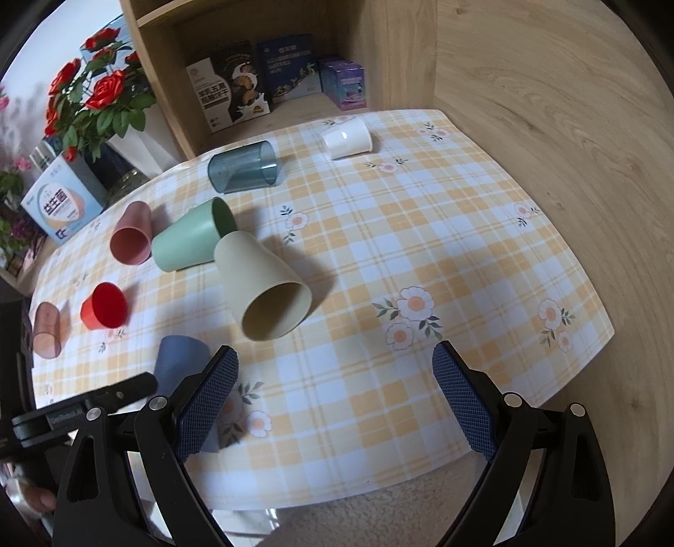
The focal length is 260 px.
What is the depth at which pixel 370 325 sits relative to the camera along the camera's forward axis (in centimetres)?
24.7

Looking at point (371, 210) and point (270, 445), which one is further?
point (371, 210)

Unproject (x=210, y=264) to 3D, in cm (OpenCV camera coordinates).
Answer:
(-15.7, -2.0, 31.0)

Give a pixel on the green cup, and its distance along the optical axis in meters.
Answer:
(191, 241), 0.264 meters

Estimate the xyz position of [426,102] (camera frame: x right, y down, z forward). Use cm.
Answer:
(21.5, -40.5, 46.7)

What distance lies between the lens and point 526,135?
27.3 cm

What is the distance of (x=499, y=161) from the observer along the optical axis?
360 mm

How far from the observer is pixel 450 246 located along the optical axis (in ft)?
0.932

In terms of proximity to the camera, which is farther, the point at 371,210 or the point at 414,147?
the point at 414,147

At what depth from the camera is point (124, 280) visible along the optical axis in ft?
1.053

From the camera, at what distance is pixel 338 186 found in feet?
1.167

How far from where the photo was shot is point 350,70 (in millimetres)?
455

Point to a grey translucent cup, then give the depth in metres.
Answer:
(243, 167), 0.332 metres

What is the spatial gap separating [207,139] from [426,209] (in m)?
0.559

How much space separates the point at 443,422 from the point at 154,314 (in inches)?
13.91

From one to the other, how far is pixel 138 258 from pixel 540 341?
55.9cm

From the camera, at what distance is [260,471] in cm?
18.4

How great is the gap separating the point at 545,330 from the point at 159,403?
33.2cm

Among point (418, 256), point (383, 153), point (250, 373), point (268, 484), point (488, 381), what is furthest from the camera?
point (383, 153)
